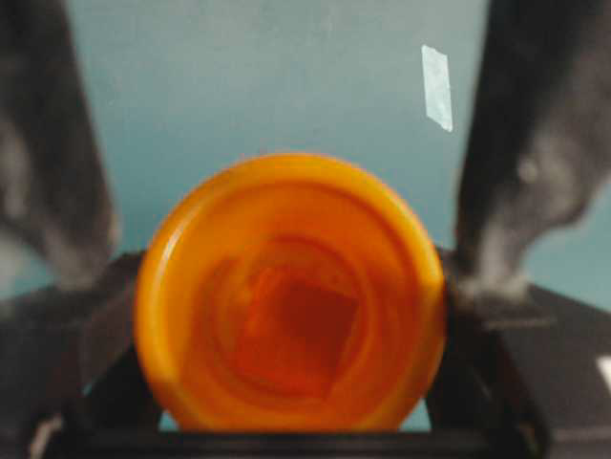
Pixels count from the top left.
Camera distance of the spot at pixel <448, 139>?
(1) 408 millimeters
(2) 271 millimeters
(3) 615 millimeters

(2) 271 millimeters

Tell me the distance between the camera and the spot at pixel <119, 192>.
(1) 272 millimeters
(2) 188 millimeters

(1) 272 millimeters

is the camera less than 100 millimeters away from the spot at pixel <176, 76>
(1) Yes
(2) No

(2) No

